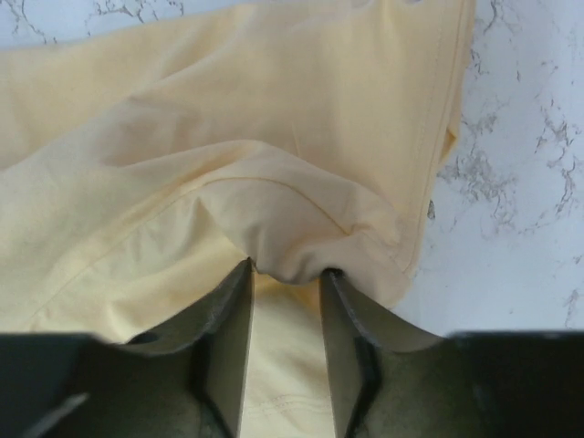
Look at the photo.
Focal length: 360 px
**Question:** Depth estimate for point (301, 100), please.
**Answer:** 16.4 centimeters

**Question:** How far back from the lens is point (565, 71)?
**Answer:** 17.0 centimeters

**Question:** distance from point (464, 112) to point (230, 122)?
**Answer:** 11.3 centimeters

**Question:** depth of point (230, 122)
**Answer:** 16.4 centimeters

